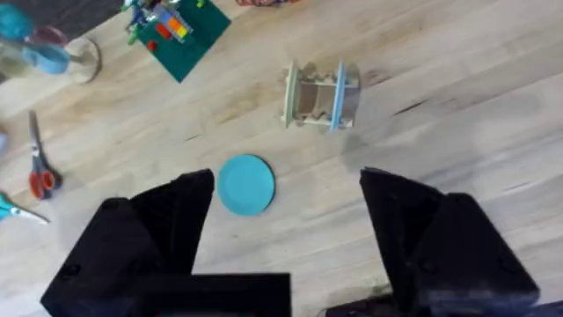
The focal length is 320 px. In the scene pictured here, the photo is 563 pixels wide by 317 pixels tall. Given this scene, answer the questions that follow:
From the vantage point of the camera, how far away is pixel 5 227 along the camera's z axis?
77.6cm

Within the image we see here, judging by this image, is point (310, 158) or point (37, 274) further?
point (37, 274)

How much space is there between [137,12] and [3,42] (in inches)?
9.66

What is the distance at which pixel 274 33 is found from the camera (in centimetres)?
59.6

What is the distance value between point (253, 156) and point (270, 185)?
0.063 metres

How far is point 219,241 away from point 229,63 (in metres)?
0.344

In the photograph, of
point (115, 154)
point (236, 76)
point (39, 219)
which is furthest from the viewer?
point (39, 219)

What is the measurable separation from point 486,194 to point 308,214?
0.286 m

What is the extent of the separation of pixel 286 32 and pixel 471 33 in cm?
30.6

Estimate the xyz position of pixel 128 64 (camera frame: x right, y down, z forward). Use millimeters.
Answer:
(-332, -189, 683)

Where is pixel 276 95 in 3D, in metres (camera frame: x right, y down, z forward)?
(-0.016, -0.107, 0.593)

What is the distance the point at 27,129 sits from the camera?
75.9 centimetres

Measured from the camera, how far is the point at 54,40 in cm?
64.9

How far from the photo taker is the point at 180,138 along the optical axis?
648mm

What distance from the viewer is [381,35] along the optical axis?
1.785ft

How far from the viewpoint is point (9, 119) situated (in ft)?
2.544

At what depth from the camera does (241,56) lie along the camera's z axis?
0.613 metres

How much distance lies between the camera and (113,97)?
693 mm

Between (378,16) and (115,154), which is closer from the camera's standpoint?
(378,16)

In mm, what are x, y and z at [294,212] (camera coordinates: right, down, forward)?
(16, 107, 583)

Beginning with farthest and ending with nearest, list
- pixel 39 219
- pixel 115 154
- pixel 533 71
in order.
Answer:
1. pixel 39 219
2. pixel 115 154
3. pixel 533 71

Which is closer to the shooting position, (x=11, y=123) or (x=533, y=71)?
(x=533, y=71)

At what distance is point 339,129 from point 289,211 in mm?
173
